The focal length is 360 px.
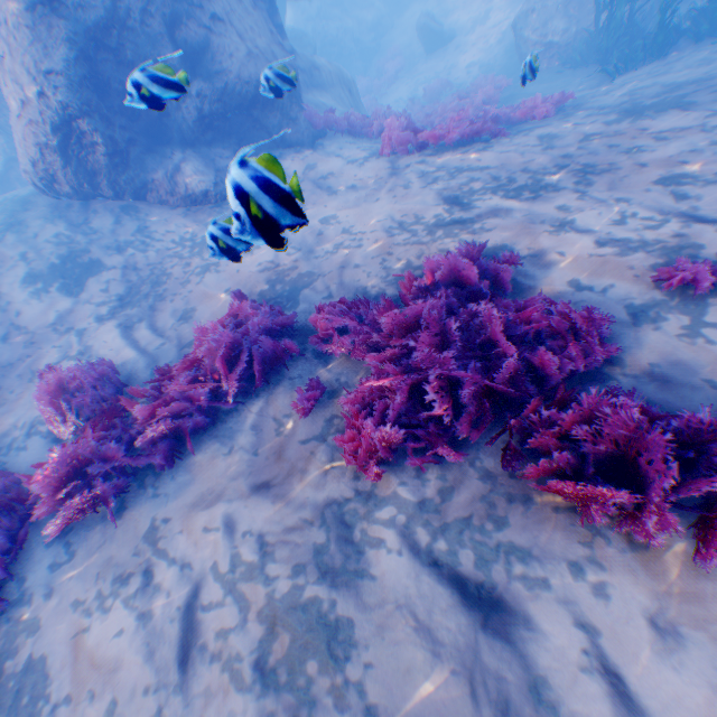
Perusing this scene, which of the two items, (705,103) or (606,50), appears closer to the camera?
(705,103)

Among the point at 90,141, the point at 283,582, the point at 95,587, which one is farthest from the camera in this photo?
the point at 90,141

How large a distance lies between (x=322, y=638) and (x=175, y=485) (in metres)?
2.22

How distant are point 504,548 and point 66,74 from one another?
1063 centimetres

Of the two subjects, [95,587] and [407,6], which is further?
[407,6]

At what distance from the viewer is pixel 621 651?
6.83ft

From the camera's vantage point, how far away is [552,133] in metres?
6.95

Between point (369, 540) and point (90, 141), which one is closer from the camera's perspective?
point (369, 540)

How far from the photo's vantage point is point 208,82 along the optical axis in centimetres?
855

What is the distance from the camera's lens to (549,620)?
7.42 ft

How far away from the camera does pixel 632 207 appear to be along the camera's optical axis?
4.59 m

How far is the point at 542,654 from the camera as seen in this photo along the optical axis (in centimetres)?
217

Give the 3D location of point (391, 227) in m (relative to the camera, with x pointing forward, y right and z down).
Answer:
(6.06, 0.56, -2.21)

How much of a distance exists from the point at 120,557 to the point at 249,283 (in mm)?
4276

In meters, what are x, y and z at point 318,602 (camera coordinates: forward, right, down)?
(2.71, -0.30, 1.84)

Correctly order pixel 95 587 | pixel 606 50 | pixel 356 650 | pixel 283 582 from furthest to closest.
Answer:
pixel 606 50 > pixel 95 587 > pixel 283 582 > pixel 356 650

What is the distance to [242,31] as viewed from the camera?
876 centimetres

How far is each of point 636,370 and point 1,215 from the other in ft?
43.1

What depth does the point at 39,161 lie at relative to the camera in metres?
7.91

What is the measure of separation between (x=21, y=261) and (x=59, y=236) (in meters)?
0.93

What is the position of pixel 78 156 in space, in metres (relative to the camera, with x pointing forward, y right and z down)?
(7.88, -6.14, -4.44)

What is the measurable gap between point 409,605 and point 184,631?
183cm

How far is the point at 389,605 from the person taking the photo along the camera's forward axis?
2564 millimetres
